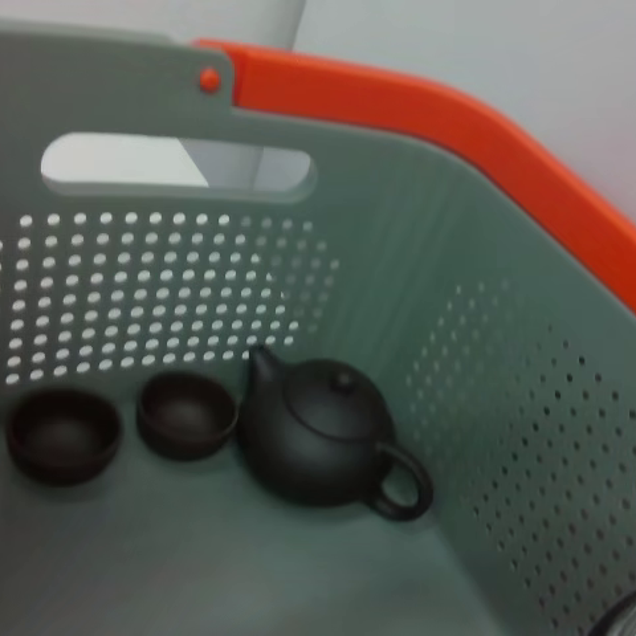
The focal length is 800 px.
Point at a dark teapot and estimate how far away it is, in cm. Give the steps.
Pixel: (318, 437)
Edges: (326, 505), (351, 367)
Apparent span = sqrt((351 - 326)^2 + (505 - 367)^2) = 140 px
Physical span ≈ 6.8 cm
Distance from the camera = focal length * physical span / apparent span = 800 * 6.8 / 140 = 38.9 cm
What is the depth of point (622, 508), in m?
0.326
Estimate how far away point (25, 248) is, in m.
0.315
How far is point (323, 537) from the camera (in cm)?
38.6
